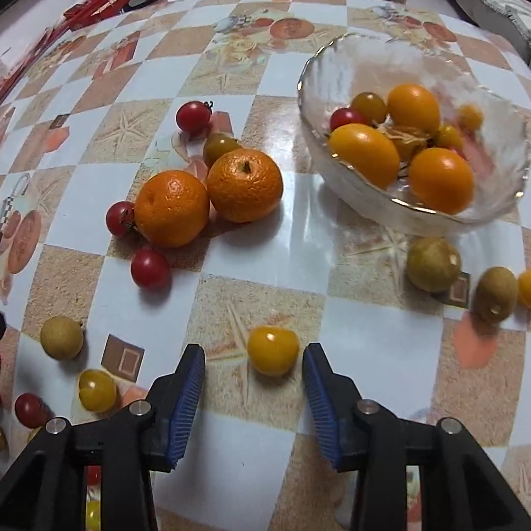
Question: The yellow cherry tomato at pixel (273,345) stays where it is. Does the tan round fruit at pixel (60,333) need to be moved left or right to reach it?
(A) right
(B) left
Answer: (A) right

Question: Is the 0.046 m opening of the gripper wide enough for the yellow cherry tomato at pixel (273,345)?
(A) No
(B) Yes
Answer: (B) Yes

